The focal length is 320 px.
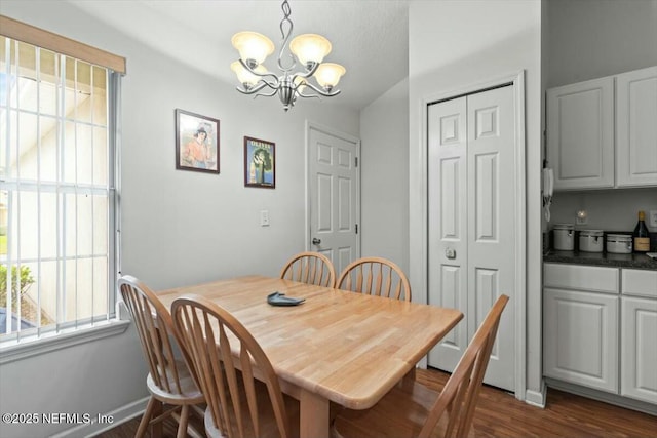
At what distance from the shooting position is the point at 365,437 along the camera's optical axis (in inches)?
41.4

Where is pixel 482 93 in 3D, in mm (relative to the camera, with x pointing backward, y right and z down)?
(-2178, 1038, -842)

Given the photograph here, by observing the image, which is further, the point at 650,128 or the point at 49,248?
the point at 650,128

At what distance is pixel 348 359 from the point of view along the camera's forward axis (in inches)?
39.6

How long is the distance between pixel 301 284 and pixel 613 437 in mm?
1852

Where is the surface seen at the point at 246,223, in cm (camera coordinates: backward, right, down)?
(-261, -66, 3)

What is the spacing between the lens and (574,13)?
2.54 metres

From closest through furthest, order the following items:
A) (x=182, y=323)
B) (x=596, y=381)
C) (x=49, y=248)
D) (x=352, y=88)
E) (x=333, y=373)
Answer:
(x=333, y=373), (x=182, y=323), (x=49, y=248), (x=596, y=381), (x=352, y=88)

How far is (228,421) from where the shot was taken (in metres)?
1.02

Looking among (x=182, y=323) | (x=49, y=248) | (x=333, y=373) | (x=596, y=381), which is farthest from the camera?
(x=596, y=381)

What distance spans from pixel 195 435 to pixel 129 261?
1029 millimetres

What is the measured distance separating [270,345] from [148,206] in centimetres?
136

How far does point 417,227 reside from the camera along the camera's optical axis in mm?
2467

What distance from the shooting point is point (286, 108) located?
1717 mm

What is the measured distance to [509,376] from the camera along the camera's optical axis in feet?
6.89

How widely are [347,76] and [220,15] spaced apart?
131 cm

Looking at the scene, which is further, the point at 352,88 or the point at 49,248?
the point at 352,88

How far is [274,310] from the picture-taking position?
60.2 inches

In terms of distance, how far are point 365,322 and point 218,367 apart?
24.0 inches

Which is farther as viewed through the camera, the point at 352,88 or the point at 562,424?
the point at 352,88

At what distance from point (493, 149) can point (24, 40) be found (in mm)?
2611

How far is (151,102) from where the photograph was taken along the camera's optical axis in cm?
200

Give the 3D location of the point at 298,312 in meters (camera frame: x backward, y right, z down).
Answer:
(-1.50, -0.14, 0.43)
